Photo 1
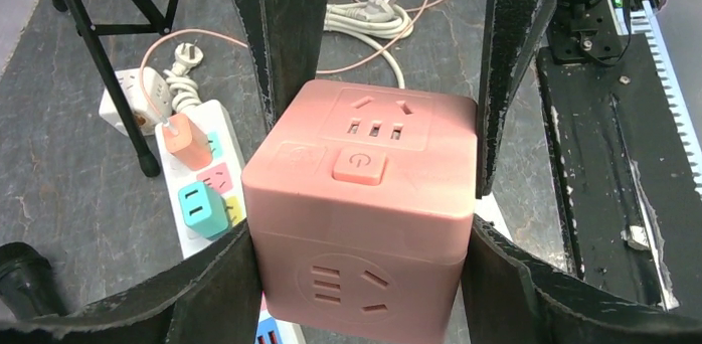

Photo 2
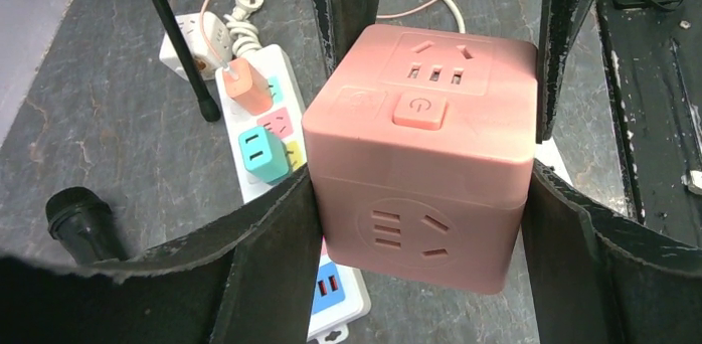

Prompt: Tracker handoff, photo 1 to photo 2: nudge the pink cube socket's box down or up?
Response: Up.

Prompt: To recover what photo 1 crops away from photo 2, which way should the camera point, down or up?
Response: Down.

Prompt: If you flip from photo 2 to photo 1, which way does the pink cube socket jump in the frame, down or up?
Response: Down.

